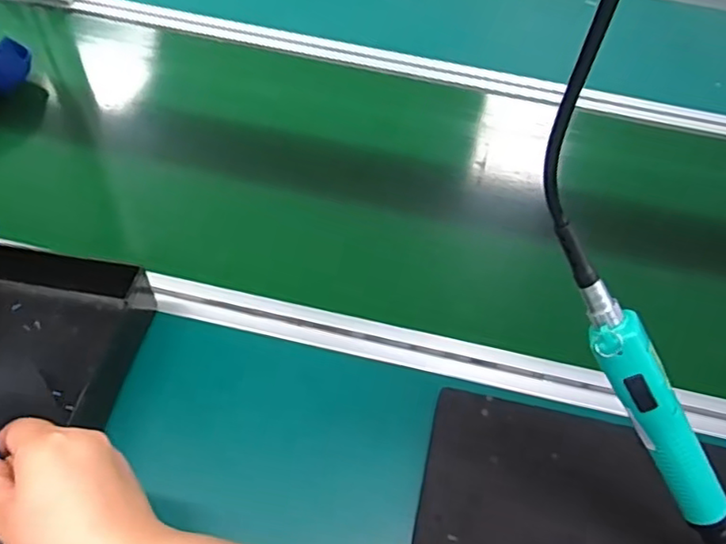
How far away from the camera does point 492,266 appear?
30.09 inches

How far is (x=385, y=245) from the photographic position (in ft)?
2.817

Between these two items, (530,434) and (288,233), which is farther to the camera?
(288,233)

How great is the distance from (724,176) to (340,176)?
0.535 metres

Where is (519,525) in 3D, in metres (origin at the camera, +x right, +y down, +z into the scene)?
(0.121, 0.194, 0.429)

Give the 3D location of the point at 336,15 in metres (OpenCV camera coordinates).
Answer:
(-0.039, -0.421, 1.086)

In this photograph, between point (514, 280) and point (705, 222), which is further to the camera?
point (705, 222)

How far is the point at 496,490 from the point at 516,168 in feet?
1.371

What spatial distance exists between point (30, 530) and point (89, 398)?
14.5cm

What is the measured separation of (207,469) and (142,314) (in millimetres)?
150

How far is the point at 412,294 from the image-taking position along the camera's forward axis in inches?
33.24

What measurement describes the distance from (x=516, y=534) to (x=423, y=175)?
502 mm

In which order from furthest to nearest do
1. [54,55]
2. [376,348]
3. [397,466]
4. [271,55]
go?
[54,55]
[271,55]
[376,348]
[397,466]

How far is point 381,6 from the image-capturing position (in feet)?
3.515

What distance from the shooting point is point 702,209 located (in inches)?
34.00

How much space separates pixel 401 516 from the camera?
434 millimetres

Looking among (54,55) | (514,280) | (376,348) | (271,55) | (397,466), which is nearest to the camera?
(397,466)

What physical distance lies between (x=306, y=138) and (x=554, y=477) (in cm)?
57.6

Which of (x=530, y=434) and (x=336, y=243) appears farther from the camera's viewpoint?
(x=336, y=243)

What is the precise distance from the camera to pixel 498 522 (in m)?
0.431

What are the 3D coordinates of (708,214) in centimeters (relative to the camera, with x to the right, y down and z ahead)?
(49.6, -7.8, 85.3)

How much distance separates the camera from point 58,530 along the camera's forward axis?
0.312 meters

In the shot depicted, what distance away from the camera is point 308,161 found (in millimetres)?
866
